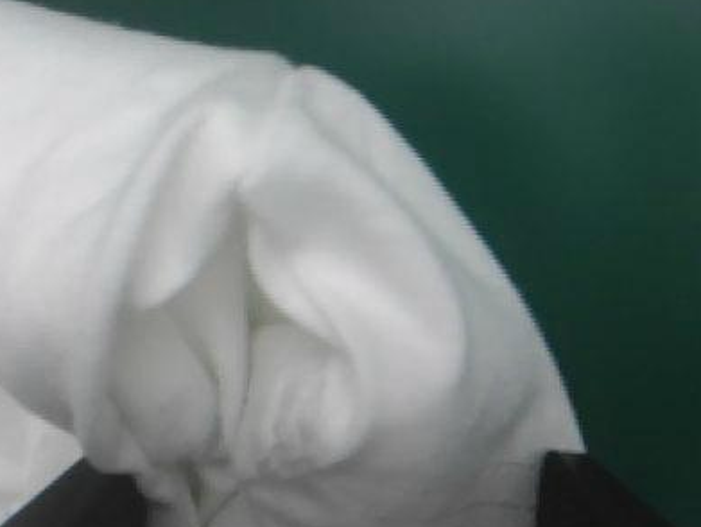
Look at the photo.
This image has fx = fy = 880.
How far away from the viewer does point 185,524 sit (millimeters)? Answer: 117mm
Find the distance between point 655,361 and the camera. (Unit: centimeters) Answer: 13.4cm
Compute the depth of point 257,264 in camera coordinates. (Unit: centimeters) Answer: 10.3cm
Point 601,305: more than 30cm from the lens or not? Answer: no
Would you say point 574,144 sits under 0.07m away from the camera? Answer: no
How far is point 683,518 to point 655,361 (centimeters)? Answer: 2.6cm
